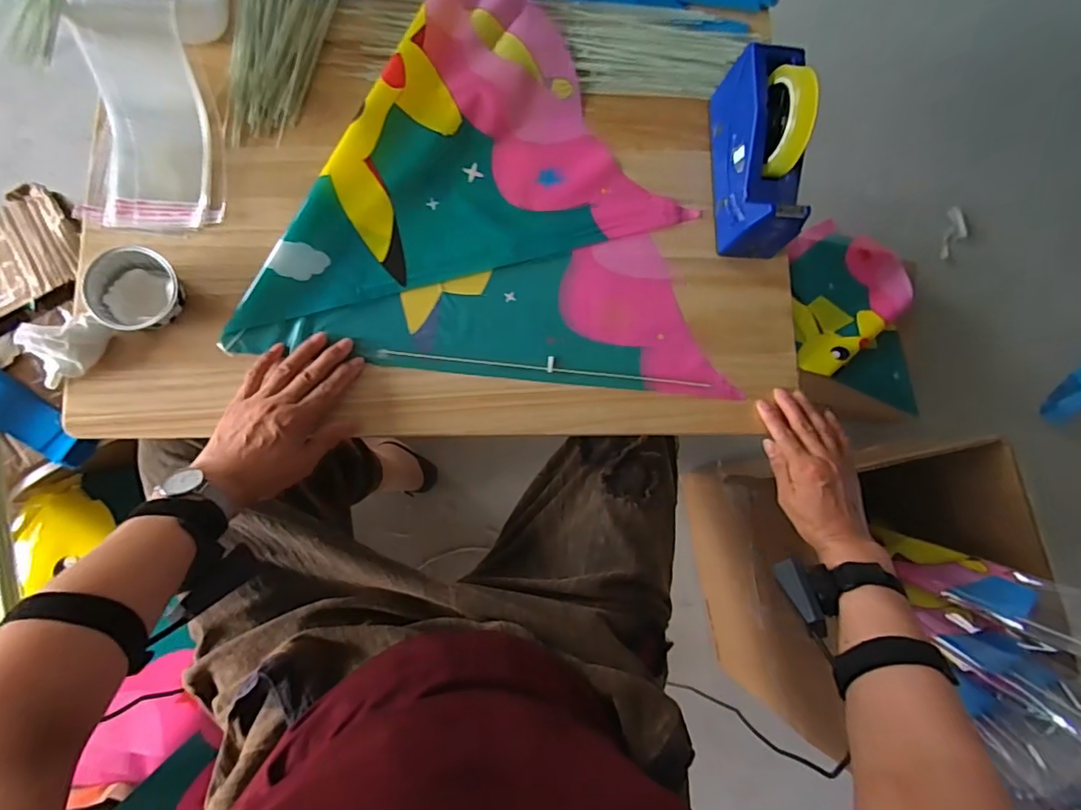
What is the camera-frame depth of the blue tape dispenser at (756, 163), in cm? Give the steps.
Opposite edges: (763, 43), (763, 258)
Actual span across the view ~ 23.4 cm
Span in the image = 258 - 43 = 215 px
Focal length ~ 530 px
Distance from the camera = focal length * actual span / span in the image = 530 * 23.4 / 215 = 57.7 cm
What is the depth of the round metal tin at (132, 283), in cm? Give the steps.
Opposite edges: (81, 289), (182, 289)
Actual span across the view ~ 10.2 cm
Span in the image = 182 - 81 = 101 px
Distance from the camera = focal length * actual span / span in the image = 530 * 10.2 / 101 = 53.5 cm
